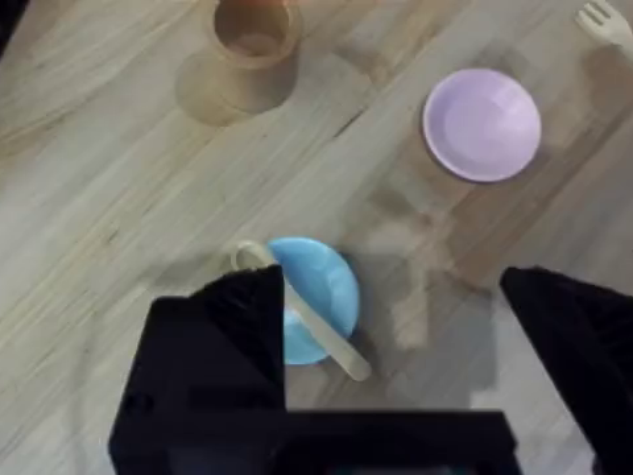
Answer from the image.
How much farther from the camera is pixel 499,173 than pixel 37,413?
4.6 centimeters
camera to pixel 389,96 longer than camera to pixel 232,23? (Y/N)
Y
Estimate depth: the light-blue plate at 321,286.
30.5 centimeters
